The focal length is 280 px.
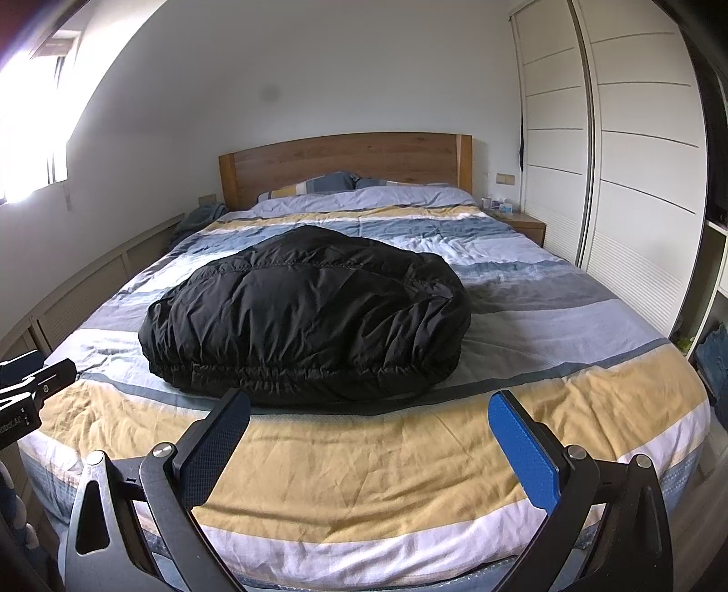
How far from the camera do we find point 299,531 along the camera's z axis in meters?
0.204

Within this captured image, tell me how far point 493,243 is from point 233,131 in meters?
1.879

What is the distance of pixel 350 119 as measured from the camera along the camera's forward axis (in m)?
1.595

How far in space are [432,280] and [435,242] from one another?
55.8 centimetres

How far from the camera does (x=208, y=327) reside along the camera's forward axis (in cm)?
32.2

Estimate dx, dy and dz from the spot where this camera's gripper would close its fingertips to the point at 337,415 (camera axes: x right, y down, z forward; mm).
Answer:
(-43, 98, 208)

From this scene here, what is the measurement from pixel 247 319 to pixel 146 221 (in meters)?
1.804

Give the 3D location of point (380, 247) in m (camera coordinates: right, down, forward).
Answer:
(0.017, -0.104, 0.467)

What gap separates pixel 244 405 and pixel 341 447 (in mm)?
229

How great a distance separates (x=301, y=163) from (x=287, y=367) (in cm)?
177.2

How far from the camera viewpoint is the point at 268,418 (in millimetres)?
330

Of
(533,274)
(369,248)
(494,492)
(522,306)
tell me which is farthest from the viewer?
(533,274)

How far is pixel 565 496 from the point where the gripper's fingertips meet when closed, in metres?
0.097

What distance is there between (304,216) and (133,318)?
1.051 metres

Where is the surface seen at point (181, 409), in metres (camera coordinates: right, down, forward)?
(-0.285, 0.151, 0.334)

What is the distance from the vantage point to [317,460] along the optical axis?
279 millimetres

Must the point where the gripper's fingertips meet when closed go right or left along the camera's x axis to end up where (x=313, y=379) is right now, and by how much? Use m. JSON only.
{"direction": "left", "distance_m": 0.067}

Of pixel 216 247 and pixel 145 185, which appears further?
pixel 145 185

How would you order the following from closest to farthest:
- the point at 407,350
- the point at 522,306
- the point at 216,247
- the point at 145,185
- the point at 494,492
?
the point at 494,492 → the point at 407,350 → the point at 522,306 → the point at 216,247 → the point at 145,185

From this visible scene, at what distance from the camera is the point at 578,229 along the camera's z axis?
1.310 m

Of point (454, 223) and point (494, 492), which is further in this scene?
point (454, 223)

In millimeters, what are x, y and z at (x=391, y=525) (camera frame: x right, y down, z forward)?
(20, 208, 211)

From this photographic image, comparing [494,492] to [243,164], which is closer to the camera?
[494,492]

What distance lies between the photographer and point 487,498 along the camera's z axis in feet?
0.720

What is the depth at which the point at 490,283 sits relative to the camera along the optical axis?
0.630 m

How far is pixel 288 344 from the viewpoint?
31.5 centimetres

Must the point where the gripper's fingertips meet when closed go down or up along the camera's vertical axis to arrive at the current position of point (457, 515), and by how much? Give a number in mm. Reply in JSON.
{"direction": "down", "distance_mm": 165}
